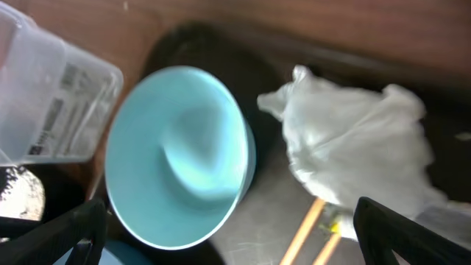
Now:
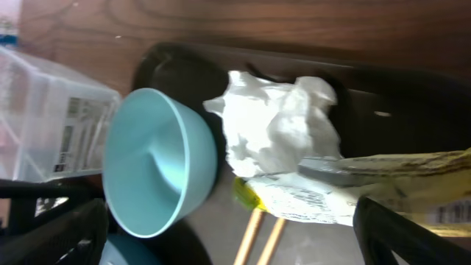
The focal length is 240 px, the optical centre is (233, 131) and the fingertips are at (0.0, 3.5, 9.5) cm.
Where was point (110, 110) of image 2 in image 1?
[110, 88]
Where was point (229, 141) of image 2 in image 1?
[290, 146]
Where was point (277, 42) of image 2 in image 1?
[342, 44]
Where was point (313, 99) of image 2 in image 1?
[407, 112]
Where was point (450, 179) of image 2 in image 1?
out of view
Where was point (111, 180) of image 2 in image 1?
[113, 174]
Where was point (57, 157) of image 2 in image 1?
[37, 135]
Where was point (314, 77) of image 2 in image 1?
[405, 88]
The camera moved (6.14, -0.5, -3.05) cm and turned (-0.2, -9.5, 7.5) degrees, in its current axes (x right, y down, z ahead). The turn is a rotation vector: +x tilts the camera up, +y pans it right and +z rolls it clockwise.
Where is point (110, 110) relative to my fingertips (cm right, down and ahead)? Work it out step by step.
Same point in image 1: (110, 88)
Lens distortion: small
With the camera's turn undone = (110, 88) rotated by (0.2, 9.5, -7.5) degrees = (152, 103)
Parallax in x = 152 - 110 = 42 px
Pixels from centre = 152 - 233 = -81 px
Depth = (focal length * move right - pixels from centre * move ahead) / parallax = (240 * 6.14 - (-81) * (-3.05)) / 42 = (1473.6 - 247.05) / 42 = 1226.55 / 42 = 29.2 cm
Right of the camera = (x - centre x) * depth / focal length = (110 - 233) * 29.2 / 240 = -15.0 cm
Down from the camera = (y - centre y) * depth / focal length = (110 - 131) * 29.2 / 240 = -2.6 cm
Offset = (right, down, depth) - fingertips = (-15.0, -2.6, 29.2) - (0.0, 3.5, 9.5) = (-15.0, -6.1, 19.7) cm
Would the fingertips close on that exact spot? no
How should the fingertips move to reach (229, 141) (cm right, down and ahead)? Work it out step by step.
Same point in image 1: (290, 146)
Lens distortion: small
With the camera's turn undone = (290, 146) rotated by (0.2, 9.5, -7.5) degrees = (336, 135)
Parallax in x = 336 - 229 = 107 px
Pixels from centre = 336 - 233 = 103 px
Depth = (focal length * move right - pixels from centre * move ahead) / parallax = (240 * 6.14 - 103 * (-3.05)) / 107 = (1473.6 - (-314.15)) / 107 = 1787.75 / 107 = 16.7 cm
Right of the camera = (x - centre x) * depth / focal length = (229 - 233) * 16.7 / 240 = -0.3 cm
Down from the camera = (y - centre y) * depth / focal length = (141 - 131) * 16.7 / 240 = 0.7 cm
Offset = (right, down, depth) - fingertips = (-0.3, 0.7, 16.7) - (0.0, 3.5, 9.5) = (-0.3, -2.8, 7.2) cm
Would the fingertips close on that exact spot? no
